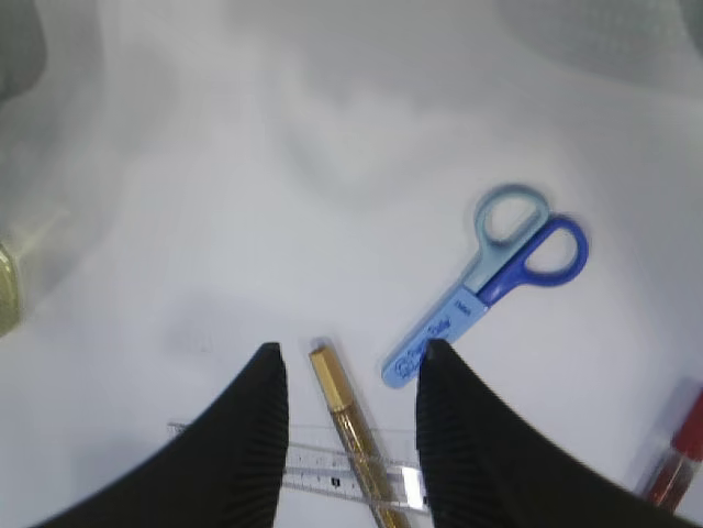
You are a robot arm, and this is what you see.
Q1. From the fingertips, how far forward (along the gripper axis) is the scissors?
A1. roughly 12.1 cm

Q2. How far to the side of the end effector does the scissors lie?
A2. 7.2 cm right

